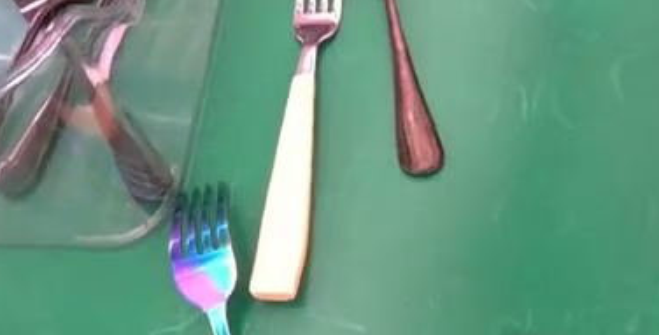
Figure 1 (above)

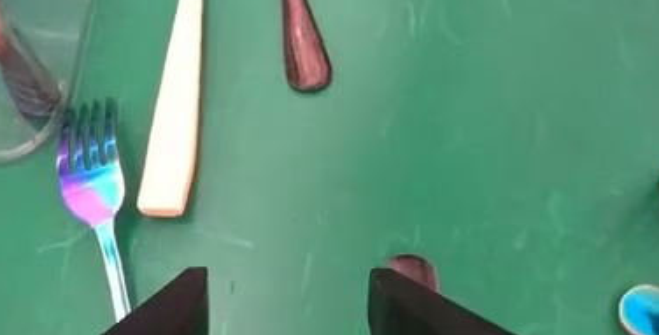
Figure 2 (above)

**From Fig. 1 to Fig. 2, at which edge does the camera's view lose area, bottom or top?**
top

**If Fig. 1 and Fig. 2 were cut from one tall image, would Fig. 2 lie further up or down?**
down

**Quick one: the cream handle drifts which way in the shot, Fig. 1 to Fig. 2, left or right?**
left

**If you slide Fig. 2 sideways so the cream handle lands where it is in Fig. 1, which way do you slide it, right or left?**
right

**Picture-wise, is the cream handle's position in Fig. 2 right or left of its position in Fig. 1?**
left

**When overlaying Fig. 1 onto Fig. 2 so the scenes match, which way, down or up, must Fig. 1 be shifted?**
up

